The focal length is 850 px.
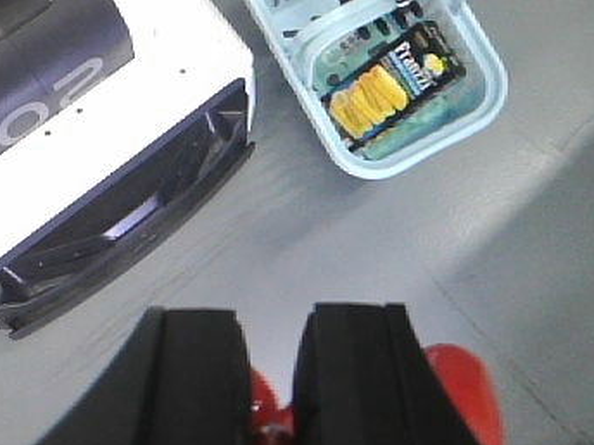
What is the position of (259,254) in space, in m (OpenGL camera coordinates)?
(-0.051, -0.044, -1.167)

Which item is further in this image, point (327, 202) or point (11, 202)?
point (327, 202)

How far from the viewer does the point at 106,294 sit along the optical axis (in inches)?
44.70

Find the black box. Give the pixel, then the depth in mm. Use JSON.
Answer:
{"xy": [389, 90], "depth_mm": 1022}

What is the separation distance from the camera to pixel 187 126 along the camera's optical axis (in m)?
0.93

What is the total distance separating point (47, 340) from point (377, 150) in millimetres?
487

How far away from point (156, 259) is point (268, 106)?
0.883 feet

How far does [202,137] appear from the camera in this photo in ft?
3.22

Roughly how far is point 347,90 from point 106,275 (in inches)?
14.87

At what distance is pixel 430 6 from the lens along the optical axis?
3.428 ft

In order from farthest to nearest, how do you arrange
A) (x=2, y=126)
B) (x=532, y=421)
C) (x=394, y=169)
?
1. (x=532, y=421)
2. (x=394, y=169)
3. (x=2, y=126)

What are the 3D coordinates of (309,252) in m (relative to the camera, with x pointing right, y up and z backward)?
(0.017, -0.041, -1.175)

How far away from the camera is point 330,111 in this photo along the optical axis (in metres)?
1.07

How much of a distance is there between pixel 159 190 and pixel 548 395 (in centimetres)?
58.2

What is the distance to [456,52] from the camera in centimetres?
105.3

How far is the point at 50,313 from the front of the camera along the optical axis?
1039 mm

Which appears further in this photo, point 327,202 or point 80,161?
point 327,202

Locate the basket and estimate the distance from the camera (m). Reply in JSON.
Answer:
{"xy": [475, 81], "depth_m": 1.051}

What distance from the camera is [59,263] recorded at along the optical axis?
3.095ft
